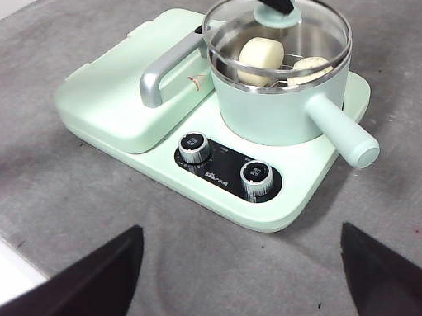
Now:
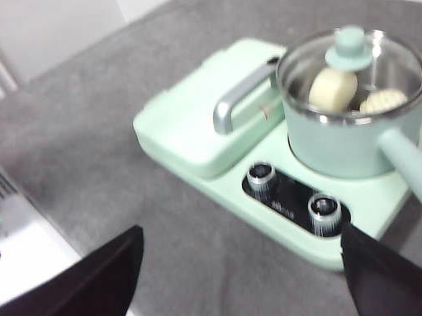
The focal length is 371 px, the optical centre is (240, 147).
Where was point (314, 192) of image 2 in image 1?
[246, 159]
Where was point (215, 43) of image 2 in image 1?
[143, 14]
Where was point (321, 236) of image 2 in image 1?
[254, 201]
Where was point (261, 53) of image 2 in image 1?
[190, 23]
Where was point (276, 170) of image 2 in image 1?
[208, 140]
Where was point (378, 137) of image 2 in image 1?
[305, 103]
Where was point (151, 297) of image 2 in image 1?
hidden
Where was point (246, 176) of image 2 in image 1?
[178, 149]
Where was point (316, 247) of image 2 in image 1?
[250, 212]
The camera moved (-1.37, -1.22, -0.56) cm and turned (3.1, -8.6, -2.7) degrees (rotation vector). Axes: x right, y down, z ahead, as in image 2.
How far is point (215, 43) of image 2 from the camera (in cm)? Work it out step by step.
Same point in image 1: (143, 14)
Lens distortion: small
Corrected for the turn = (143, 14) rotated by (-3.1, 8.6, 2.7) degrees = (207, 36)
Shift in x = 207 - 215 = -8 px, too small to triangulate
Depth by eye ≈ 81.3 cm
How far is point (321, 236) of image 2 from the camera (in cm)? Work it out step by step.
Same point in image 1: (254, 201)
Lens distortion: small
Corrected for the turn = (254, 201) rotated by (-3.1, 8.6, 2.7) degrees = (308, 225)
Shift in x = 308 - 321 = -13 px
Pixels from centre = 308 - 240 = 68 px
Depth = (focal length * move right - pixels from centre * move ahead) / shift = (371 * (-1.37) - 68 * (-0.56)) / (-13) = (-508.27 - (-38.08)) / (-13) = -470.19 / (-13) = 36.2 cm
